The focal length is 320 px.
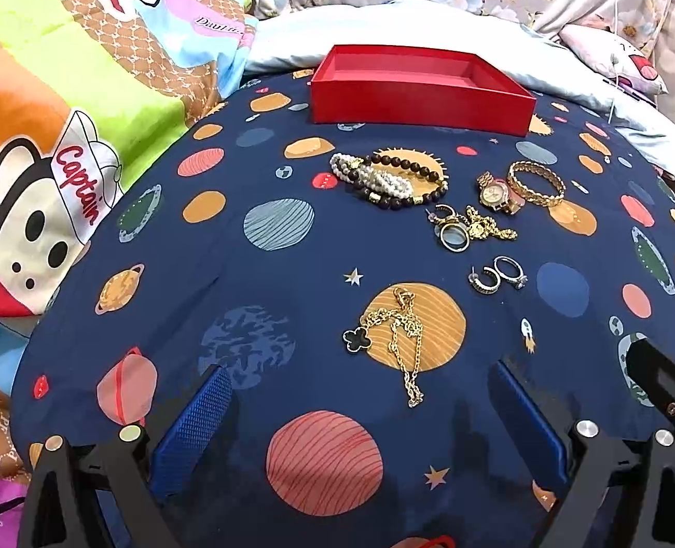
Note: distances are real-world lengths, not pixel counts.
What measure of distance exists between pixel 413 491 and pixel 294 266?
136 mm

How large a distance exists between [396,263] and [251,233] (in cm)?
9.7

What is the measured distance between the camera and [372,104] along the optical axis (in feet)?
0.954

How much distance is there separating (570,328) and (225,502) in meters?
0.200

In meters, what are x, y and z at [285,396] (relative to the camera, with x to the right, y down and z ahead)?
(-0.024, 0.056, 0.137)

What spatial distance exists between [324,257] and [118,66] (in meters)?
0.380

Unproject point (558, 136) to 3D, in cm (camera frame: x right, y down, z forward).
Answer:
(27.8, -17.6, 30.7)

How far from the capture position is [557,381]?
13.0 cm

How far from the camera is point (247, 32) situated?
541mm

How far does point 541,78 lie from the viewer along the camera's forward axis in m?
0.417

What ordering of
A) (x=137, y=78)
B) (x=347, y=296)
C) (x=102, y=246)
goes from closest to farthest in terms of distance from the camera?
1. (x=347, y=296)
2. (x=102, y=246)
3. (x=137, y=78)

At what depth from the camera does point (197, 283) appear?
0.599 ft

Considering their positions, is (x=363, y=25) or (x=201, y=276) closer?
(x=201, y=276)

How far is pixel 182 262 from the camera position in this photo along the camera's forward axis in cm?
19.4

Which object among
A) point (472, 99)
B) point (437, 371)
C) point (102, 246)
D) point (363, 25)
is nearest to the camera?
point (437, 371)

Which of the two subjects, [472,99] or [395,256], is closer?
[395,256]

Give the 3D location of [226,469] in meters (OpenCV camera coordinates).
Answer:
(-0.050, 0.085, 0.114)

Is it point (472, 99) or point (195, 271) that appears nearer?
point (195, 271)

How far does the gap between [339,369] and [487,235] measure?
0.134 metres

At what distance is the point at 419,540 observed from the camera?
0.301 feet

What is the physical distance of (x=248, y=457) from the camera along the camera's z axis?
11.9cm

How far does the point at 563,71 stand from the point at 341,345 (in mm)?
815

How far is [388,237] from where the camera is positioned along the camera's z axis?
200 millimetres
